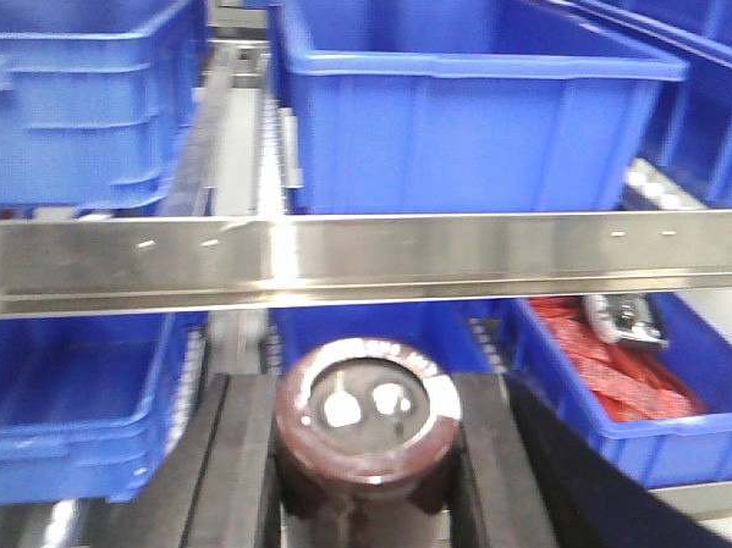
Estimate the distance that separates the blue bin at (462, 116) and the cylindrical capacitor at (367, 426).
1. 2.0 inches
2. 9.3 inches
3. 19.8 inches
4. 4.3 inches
3
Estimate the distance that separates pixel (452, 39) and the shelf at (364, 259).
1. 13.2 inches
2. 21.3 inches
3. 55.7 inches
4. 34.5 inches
2
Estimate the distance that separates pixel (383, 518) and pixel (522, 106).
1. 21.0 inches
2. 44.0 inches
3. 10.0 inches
1
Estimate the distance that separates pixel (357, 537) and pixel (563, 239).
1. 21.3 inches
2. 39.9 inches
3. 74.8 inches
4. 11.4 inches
1
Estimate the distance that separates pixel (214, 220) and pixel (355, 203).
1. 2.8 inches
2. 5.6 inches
2
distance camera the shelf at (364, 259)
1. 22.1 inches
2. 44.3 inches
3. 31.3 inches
1
